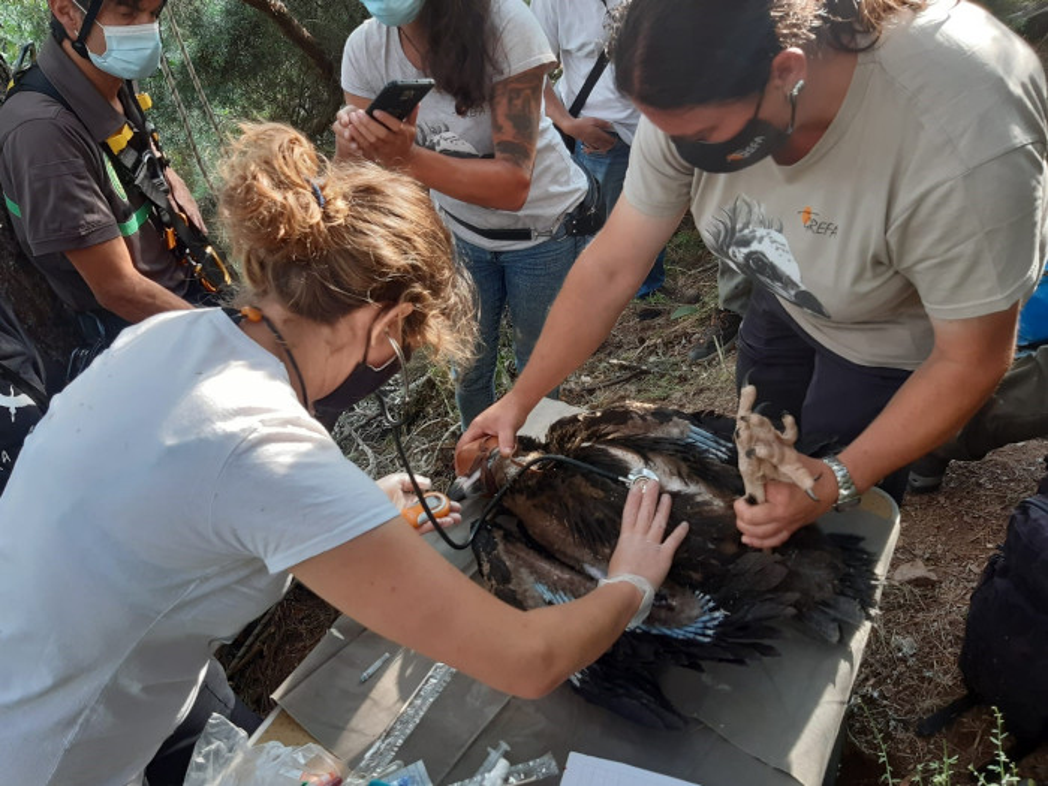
depth of the black face mask seen at column 741, row 142: 1.33 metres
the dark trousers seen at column 812, row 382 camera depth: 1.72 metres
deeper object, the latex glove seen at column 646, row 536 vs the smartphone seen at column 400, row 98: the smartphone
d(the smartphone seen at column 400, row 98, the dark trousers seen at column 812, row 382): 0.89 metres
depth of the blue surgical mask seen at column 129, row 50: 1.85 metres
